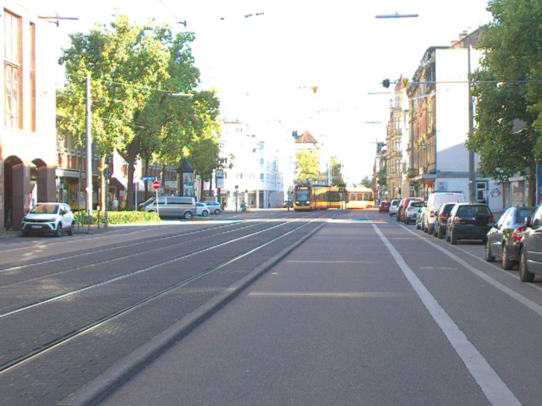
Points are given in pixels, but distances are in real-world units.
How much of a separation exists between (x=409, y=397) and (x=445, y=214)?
3304 cm

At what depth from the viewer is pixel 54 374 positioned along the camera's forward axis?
8.34 metres

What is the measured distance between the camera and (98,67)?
252 feet

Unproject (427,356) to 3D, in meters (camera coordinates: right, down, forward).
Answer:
(1.56, 1.47, 9.59)

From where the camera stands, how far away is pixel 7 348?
10.2m

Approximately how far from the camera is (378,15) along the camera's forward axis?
36.8 metres

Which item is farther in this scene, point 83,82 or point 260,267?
point 83,82

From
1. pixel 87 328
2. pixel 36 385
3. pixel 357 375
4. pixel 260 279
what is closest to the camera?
pixel 36 385

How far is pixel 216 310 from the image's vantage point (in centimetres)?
1318

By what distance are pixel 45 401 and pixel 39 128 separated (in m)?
46.6

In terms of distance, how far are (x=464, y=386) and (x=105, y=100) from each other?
70.6 meters

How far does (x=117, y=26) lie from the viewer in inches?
3005

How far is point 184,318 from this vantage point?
1194cm

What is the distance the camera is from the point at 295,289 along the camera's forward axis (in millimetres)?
16866

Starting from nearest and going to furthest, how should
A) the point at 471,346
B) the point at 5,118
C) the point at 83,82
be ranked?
the point at 471,346
the point at 5,118
the point at 83,82

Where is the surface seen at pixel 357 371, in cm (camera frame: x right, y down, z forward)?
(78, 145, 865)

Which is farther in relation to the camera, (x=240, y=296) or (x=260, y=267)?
(x=260, y=267)

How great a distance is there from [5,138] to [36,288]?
3181 cm

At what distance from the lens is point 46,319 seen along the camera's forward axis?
1244 cm

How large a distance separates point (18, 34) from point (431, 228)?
22737mm

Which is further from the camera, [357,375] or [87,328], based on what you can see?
[87,328]

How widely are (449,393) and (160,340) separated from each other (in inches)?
140

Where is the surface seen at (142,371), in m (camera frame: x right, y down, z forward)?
(-1.13, 1.41, 8.66)
